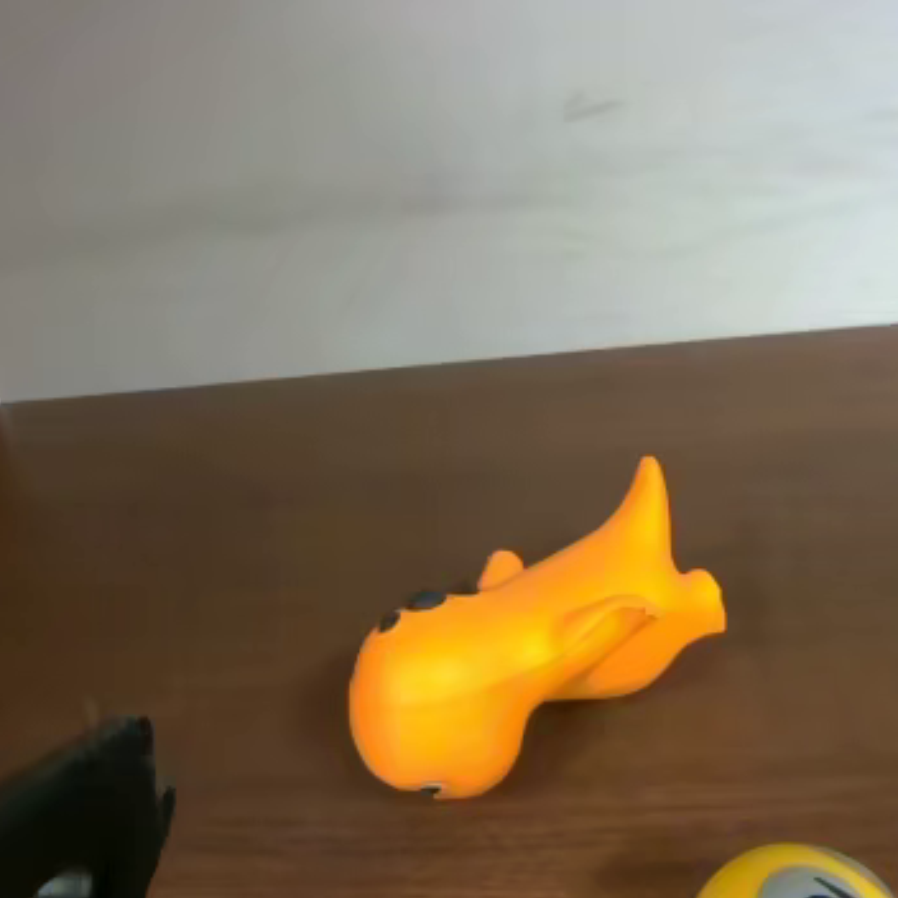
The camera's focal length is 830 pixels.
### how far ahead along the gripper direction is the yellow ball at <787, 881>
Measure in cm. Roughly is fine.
6 cm

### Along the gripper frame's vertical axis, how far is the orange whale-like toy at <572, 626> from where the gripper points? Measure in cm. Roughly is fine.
Down by 10 cm

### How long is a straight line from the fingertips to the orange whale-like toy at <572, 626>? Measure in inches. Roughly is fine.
7 in

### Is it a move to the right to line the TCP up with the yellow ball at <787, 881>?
Yes

